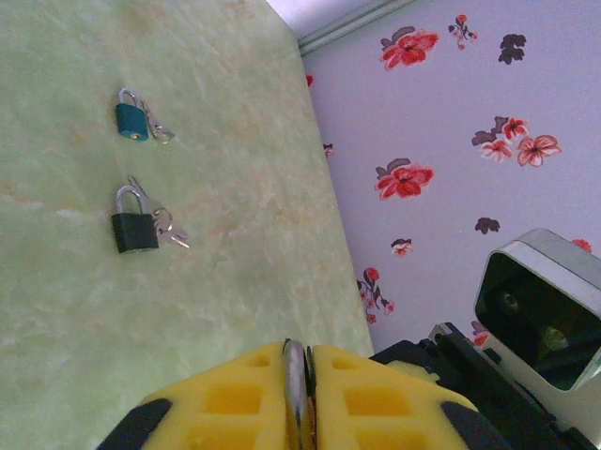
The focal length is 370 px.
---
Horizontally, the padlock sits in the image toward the left.
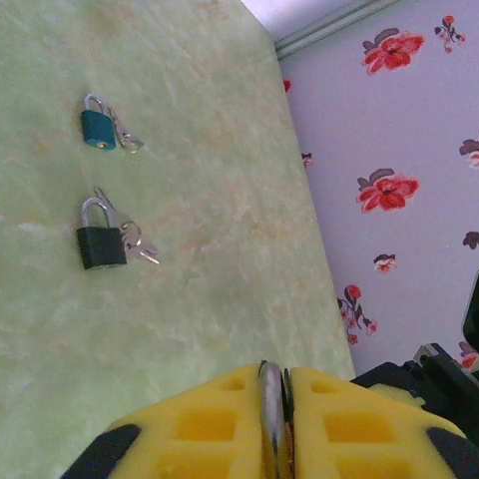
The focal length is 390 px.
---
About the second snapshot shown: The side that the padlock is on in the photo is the left.
